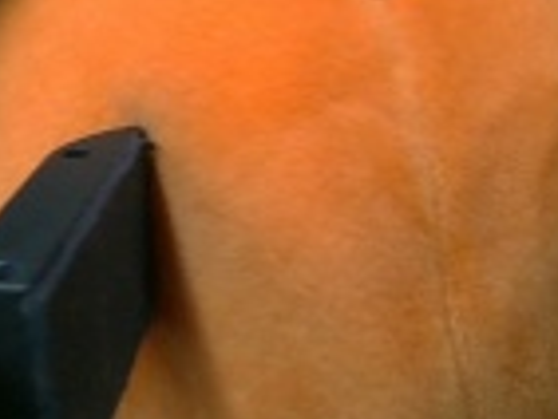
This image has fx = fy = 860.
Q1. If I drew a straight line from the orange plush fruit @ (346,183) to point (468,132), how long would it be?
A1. ~17 millimetres

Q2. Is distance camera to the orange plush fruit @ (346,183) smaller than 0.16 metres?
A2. Yes

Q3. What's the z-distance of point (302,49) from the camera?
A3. It's roughly 99 millimetres from the lens.

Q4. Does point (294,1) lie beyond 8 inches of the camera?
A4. No

